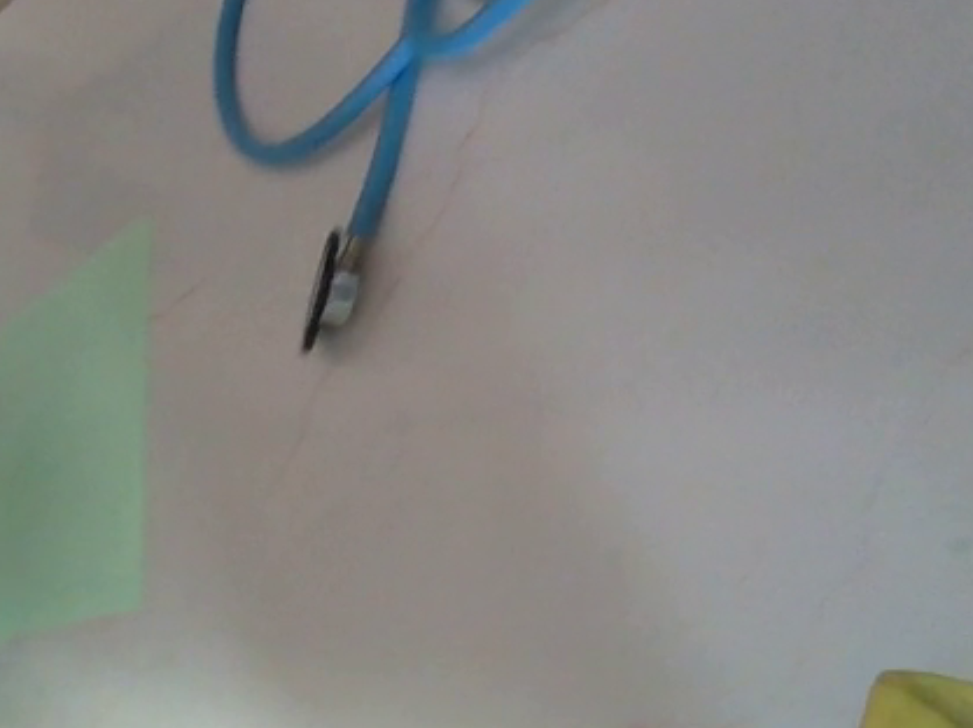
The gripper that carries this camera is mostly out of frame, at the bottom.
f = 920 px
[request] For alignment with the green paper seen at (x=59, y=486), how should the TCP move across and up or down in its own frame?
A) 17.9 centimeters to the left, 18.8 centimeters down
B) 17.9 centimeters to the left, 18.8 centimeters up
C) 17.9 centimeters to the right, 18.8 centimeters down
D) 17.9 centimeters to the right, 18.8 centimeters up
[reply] A
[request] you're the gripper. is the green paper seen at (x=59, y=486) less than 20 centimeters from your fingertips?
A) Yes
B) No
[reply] B
